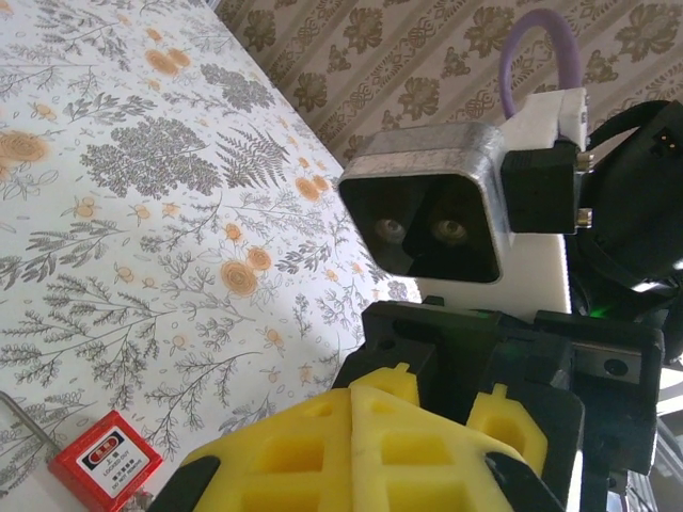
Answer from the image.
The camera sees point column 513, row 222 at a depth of 11.3 centimetres.
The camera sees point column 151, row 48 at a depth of 51.2 centimetres.
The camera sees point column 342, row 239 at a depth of 57.6 centimetres.
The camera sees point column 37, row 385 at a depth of 24.9 centimetres.
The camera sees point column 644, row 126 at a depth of 16.7 centimetres.
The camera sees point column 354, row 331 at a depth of 48.7 centimetres.
